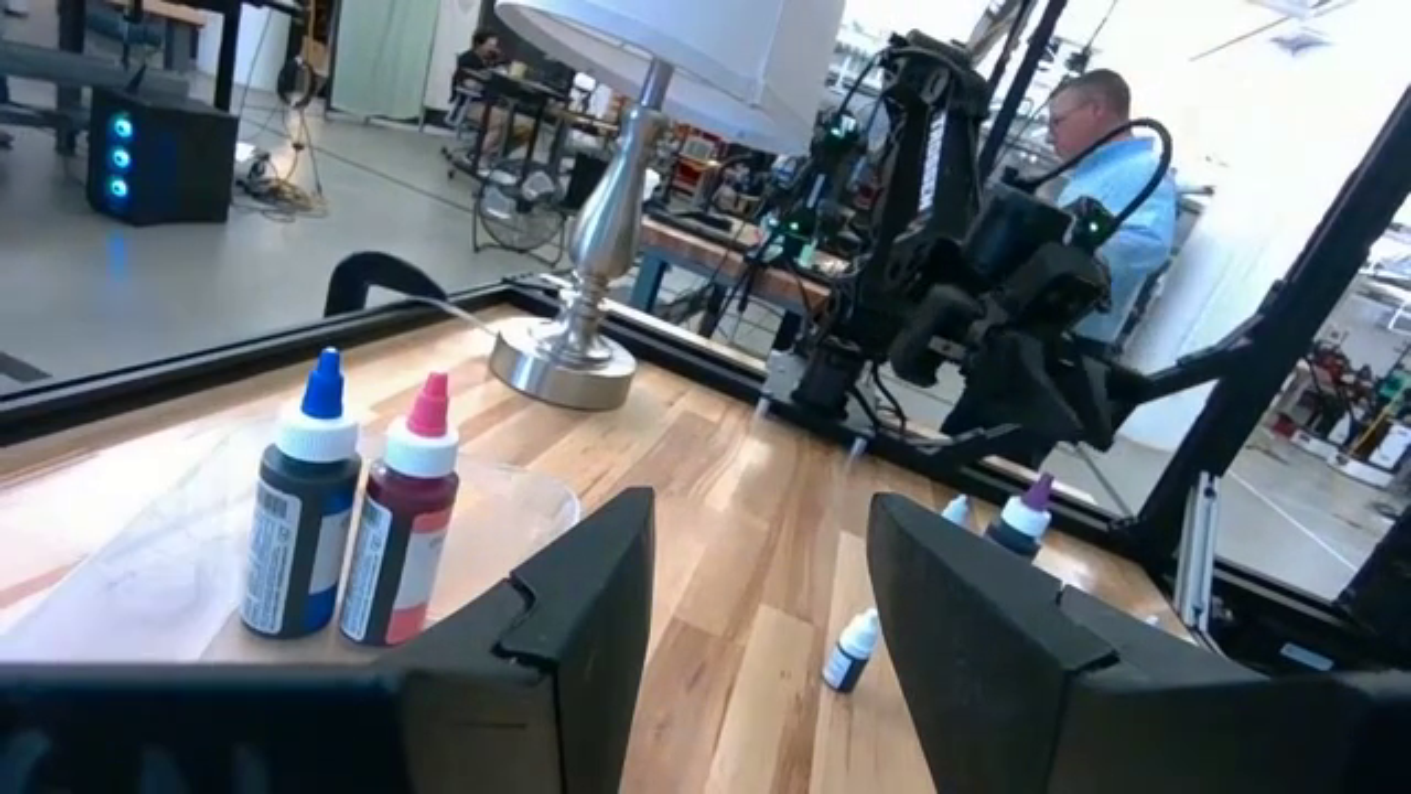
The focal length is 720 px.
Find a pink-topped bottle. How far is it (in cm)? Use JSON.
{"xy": [408, 497], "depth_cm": 27.5}
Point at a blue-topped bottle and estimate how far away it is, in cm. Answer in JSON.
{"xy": [311, 464], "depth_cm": 25.9}
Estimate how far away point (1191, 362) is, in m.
0.684
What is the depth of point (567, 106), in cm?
476.4
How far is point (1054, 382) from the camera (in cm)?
49.1
